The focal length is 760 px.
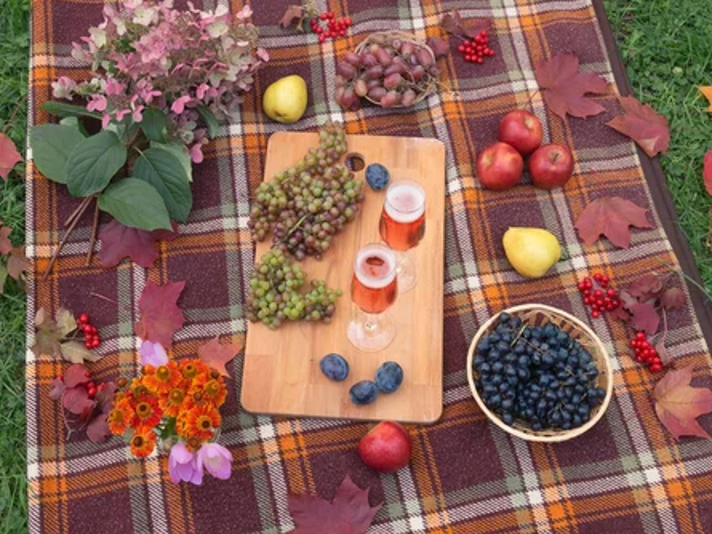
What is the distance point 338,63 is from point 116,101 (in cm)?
63

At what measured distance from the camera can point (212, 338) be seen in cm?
174

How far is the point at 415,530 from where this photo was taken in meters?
1.60

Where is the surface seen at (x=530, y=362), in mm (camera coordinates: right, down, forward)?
(349, 190, 1534)

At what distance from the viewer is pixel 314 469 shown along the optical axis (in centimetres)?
164

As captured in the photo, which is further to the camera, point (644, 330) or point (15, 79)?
point (15, 79)

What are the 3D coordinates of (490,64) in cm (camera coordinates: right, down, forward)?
(36, -54, 204)

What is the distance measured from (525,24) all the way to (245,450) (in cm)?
135

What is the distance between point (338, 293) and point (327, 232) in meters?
0.14

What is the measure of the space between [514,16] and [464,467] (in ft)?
4.06

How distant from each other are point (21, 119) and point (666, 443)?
178 cm

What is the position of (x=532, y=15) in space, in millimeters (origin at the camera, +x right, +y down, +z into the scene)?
(489, -701, 2113)

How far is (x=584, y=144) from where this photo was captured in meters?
1.96

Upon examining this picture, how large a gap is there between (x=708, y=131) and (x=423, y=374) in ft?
3.55

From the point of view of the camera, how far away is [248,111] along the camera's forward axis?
1.96 metres

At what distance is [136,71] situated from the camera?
166 cm

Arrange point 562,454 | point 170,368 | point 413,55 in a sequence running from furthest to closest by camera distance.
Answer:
point 413,55 > point 562,454 > point 170,368

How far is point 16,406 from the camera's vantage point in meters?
1.76

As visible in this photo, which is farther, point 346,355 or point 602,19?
point 602,19

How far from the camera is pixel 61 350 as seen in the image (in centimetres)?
170

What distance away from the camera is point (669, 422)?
1.68m

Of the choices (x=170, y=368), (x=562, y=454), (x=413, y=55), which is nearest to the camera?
(x=170, y=368)
